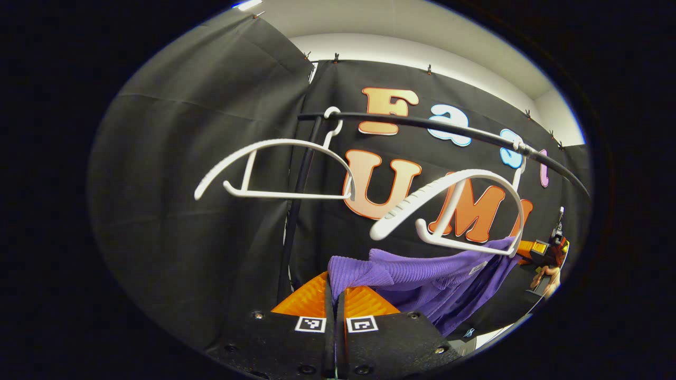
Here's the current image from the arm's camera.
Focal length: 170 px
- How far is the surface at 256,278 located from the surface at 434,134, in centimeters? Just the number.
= 109.5
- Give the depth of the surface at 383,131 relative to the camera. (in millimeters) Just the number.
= 680
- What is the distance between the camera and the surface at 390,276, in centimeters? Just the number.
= 11.3
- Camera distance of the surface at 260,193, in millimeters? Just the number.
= 193
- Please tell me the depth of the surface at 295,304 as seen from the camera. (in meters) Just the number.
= 0.077
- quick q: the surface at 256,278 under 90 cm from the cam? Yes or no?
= Yes
